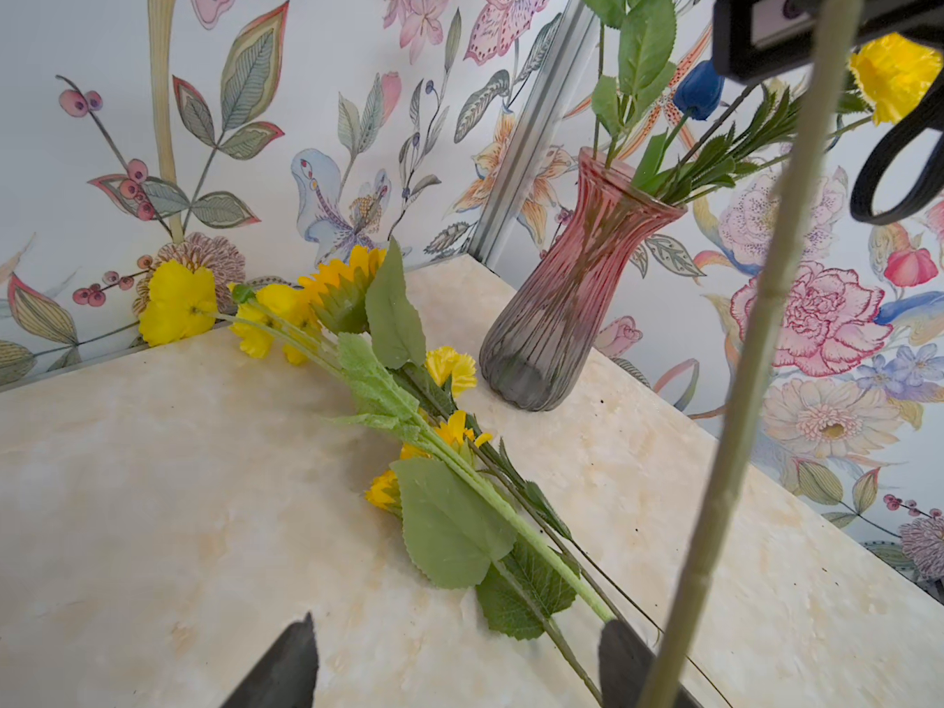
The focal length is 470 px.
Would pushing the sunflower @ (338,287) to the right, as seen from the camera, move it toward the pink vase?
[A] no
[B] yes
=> B
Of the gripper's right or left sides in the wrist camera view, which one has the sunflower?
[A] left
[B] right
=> A
